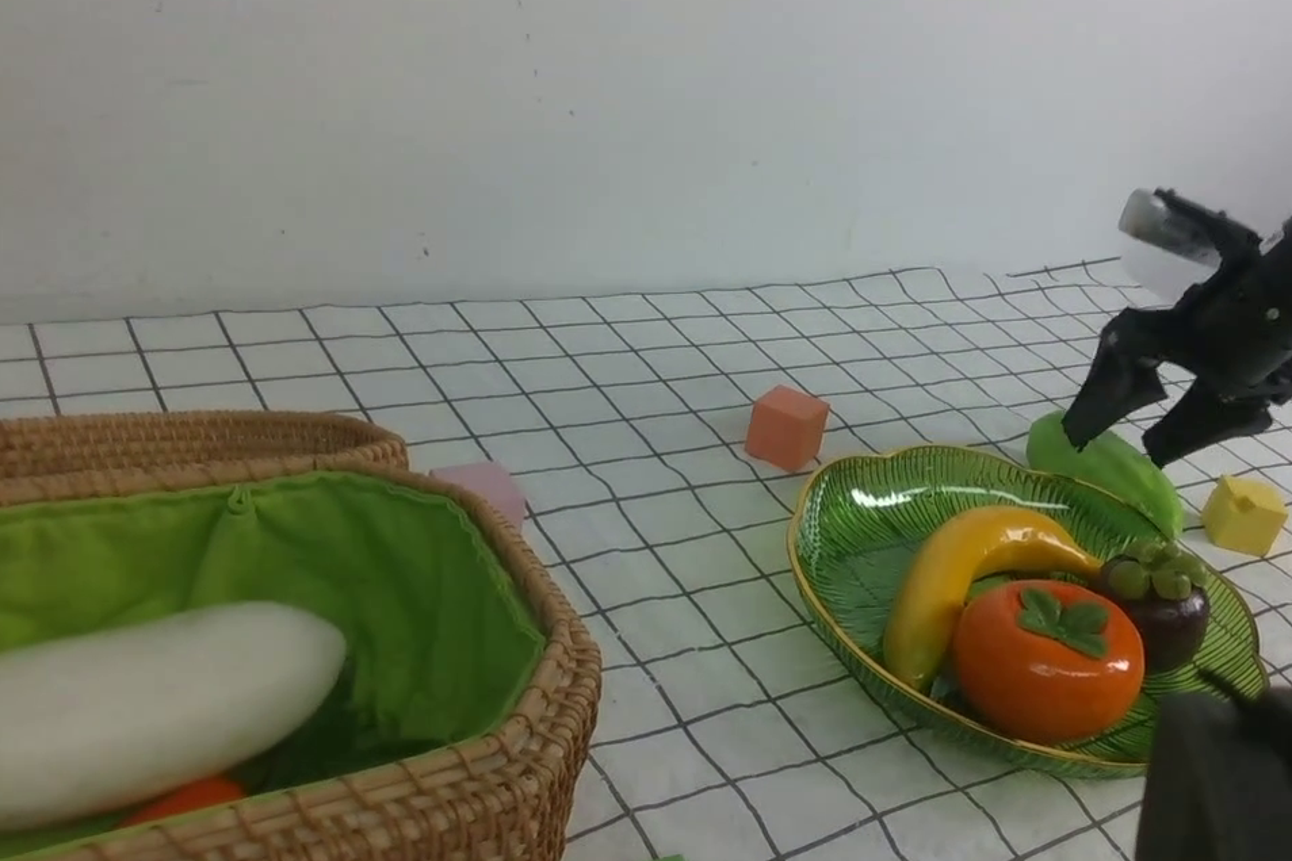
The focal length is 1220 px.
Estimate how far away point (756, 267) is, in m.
1.020
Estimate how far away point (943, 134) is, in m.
1.052
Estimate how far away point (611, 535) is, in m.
0.673
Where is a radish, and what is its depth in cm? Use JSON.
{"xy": [67, 729], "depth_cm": 37.2}
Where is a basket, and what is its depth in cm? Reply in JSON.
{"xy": [404, 850], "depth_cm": 31.6}
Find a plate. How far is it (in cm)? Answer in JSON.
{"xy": [879, 498], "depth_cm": 71.4}
